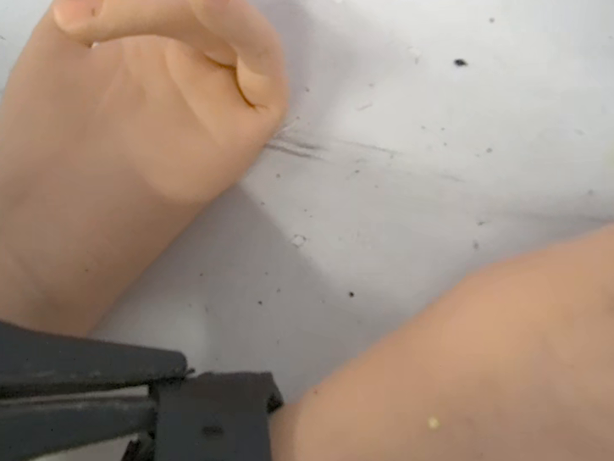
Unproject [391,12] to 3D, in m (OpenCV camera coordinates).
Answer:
(0.027, -0.070, 0.199)

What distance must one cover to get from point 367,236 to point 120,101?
0.279 ft

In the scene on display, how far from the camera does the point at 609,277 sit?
137mm

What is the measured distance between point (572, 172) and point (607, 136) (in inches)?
0.55

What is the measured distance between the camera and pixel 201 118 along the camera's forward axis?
0.560 feet

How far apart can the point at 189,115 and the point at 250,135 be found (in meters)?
0.020

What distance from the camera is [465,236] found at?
175mm

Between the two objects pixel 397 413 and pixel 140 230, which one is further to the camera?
pixel 140 230

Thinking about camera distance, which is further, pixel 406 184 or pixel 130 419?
pixel 406 184

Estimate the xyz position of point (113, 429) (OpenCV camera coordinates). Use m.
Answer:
(-0.039, 0.037, 0.109)

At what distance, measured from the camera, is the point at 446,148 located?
18.3 centimetres

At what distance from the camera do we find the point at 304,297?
6.94 inches

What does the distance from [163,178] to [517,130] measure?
107mm

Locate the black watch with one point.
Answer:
(212, 439)

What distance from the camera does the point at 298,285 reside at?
0.583 ft

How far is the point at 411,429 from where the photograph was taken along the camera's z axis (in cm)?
12.5

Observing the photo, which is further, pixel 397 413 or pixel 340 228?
pixel 340 228

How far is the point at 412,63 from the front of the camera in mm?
193
